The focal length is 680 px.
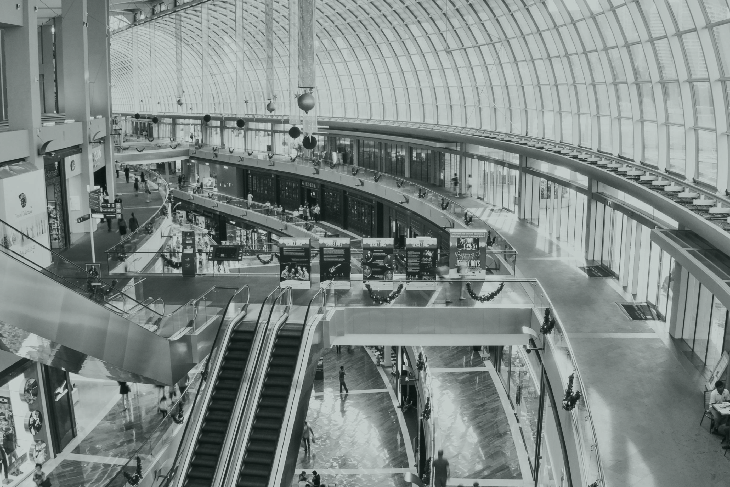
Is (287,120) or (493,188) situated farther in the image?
(287,120)

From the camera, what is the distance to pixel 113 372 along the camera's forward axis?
54.2 feet

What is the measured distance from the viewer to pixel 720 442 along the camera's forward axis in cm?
1284

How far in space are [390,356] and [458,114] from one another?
16.8 meters

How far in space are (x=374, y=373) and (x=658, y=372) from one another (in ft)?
54.2

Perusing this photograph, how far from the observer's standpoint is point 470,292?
1945cm

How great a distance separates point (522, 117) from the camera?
3319cm

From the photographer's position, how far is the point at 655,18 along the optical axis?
734 inches

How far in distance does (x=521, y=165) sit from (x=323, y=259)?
16.9 meters

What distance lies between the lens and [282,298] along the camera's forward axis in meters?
16.9

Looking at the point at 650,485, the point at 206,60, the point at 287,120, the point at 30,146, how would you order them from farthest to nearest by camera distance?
the point at 287,120, the point at 206,60, the point at 30,146, the point at 650,485

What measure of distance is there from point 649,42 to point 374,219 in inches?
1153

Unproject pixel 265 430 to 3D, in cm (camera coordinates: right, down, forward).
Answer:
(-205, 385, 1393)

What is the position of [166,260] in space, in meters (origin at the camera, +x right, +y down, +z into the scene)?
(-6.87, 0.58, 23.41)

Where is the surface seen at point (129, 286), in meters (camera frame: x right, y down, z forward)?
(-6.32, 1.15, 18.19)

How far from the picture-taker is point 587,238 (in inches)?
1033

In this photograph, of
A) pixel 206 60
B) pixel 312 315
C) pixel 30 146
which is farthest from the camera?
pixel 206 60

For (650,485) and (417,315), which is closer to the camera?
(650,485)

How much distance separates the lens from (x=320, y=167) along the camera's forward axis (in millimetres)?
52844

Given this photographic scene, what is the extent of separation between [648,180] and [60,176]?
70.9 ft

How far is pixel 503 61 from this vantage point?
32.8 meters

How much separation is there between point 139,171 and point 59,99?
51.3ft

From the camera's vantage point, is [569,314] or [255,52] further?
[255,52]
